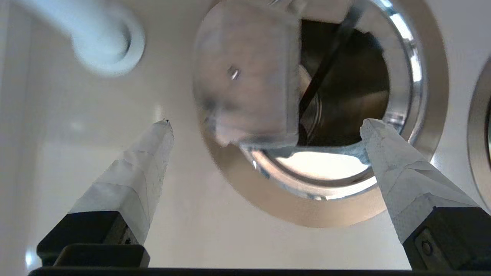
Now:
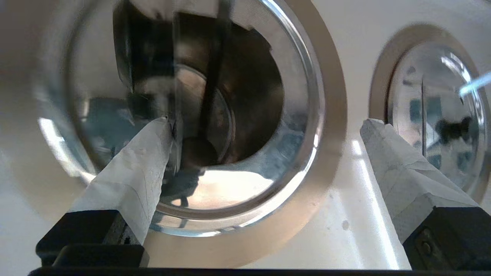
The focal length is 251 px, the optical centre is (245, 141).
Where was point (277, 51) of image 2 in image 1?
[388, 52]
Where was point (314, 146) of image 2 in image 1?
[411, 137]
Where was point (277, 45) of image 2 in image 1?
[388, 47]
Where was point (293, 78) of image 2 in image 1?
[399, 76]
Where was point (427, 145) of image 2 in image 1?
out of view
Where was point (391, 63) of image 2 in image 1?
out of view
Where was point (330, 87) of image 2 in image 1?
[433, 85]
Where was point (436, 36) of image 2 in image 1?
out of view
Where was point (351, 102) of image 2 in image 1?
[452, 99]
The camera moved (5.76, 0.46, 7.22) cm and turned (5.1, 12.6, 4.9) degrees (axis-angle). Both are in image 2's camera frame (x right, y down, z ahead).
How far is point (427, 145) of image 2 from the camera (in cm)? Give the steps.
Same point in image 1: out of view, so can't triangulate
Estimated depth: about 34.7 cm
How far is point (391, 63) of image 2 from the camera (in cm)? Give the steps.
Same point in image 1: out of view, so can't triangulate
Estimated depth: about 32.8 cm
